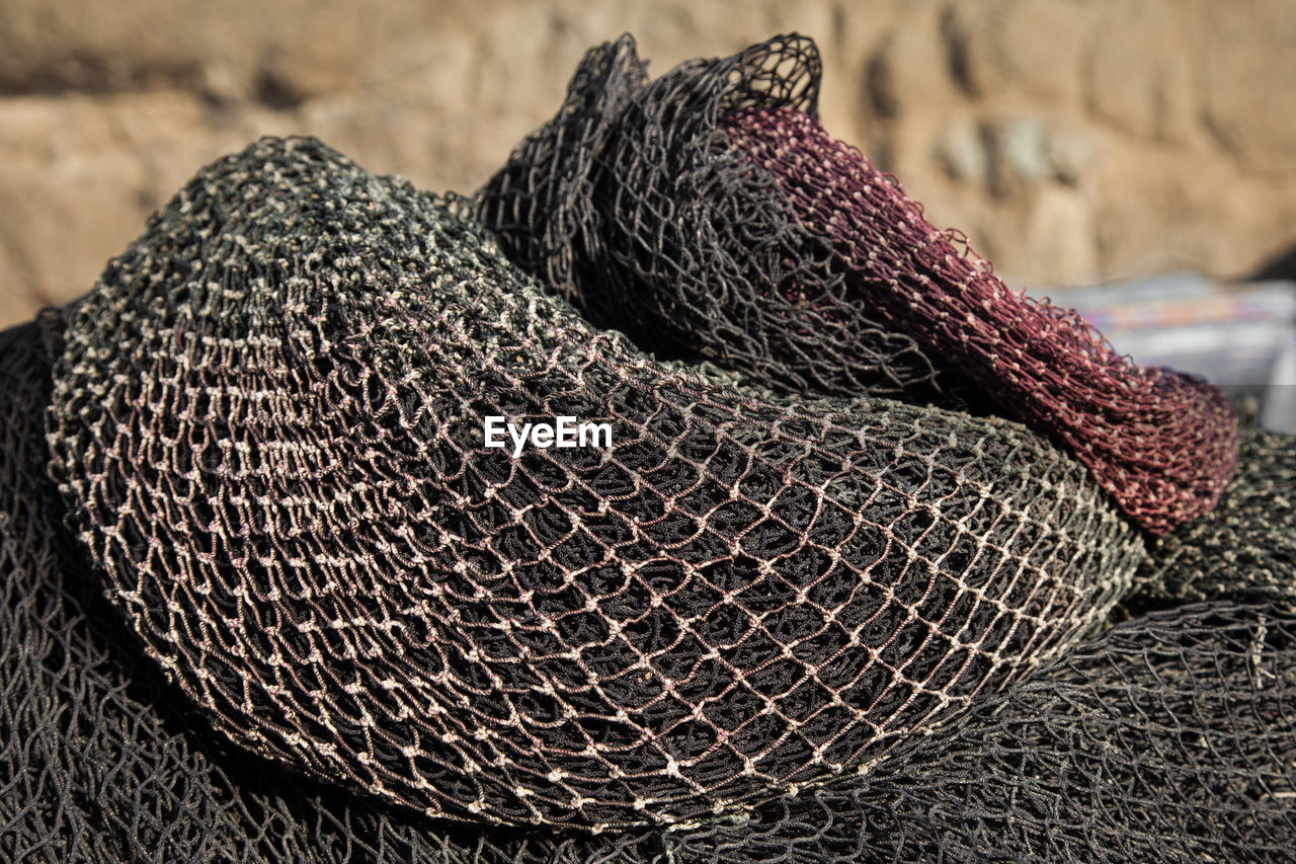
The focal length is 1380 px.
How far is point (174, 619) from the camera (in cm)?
78.0
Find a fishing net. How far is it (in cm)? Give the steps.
Position in the image: (532, 559)
Opposite edges: (57, 396), (1053, 652)
Size in pixels = √((1053 − 57)² + (652 − 396)²) = 1028 px
True size ≈ 58.4 cm
Distance = focal length × true size / size in pixels = 1380 × 58.4 / 1028 = 78.4 cm
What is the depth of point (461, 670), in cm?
76.5
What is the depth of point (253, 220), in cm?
86.2
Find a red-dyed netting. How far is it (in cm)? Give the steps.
Position in the image: (1003, 329)
Opposite edges: (727, 120), (1217, 497)
Size in pixels = √((1217 − 727)² + (497 − 120)²) = 618 px
True size ≈ 39.1 cm
Distance = focal length × true size / size in pixels = 1380 × 39.1 / 618 = 87.3 cm
